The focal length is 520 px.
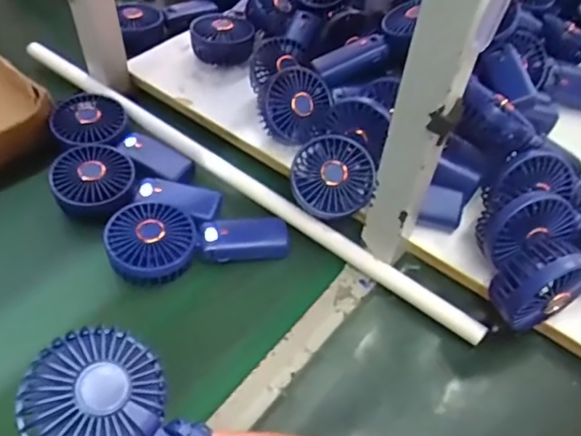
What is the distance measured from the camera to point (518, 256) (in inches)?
17.74

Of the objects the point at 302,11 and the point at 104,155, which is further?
the point at 302,11

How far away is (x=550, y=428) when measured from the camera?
0.48 m

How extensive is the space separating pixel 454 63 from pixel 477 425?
32.5cm

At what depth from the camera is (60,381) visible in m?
0.31

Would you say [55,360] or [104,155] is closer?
[55,360]

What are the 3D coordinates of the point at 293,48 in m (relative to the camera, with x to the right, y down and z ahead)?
(0.004, -0.212, 0.653)

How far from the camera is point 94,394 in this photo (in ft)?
1.02

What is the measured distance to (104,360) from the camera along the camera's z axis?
0.32 metres

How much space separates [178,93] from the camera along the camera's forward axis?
672mm

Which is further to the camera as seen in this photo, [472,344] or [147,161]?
[147,161]

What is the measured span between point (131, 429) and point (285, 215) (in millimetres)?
299

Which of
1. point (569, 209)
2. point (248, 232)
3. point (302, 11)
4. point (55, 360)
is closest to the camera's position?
point (55, 360)

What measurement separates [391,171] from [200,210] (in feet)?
0.74

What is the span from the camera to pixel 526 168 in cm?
50.3

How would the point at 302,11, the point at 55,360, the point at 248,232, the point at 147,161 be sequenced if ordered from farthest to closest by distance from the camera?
the point at 302,11 → the point at 147,161 → the point at 248,232 → the point at 55,360

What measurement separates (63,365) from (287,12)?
56.0cm

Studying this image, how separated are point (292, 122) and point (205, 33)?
8.29 inches

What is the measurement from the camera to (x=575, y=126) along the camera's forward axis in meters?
0.75

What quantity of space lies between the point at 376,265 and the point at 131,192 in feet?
0.88

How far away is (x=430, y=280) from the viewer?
21.25 inches

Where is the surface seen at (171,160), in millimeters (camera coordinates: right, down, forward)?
(-139, -67, 614)

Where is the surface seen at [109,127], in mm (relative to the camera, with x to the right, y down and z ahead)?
(-215, -108, 623)
